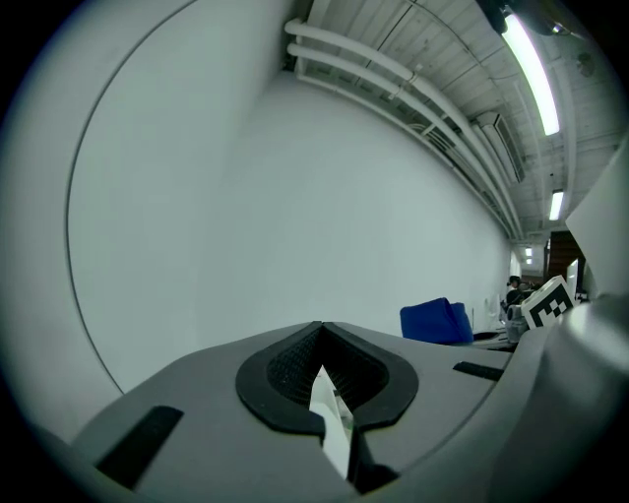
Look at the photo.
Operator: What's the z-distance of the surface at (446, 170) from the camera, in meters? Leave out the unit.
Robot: 1.376
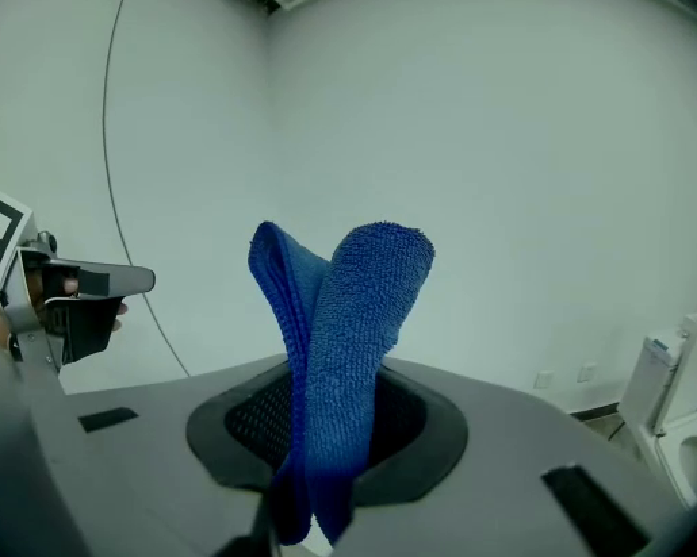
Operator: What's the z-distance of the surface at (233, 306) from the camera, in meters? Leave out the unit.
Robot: 0.770
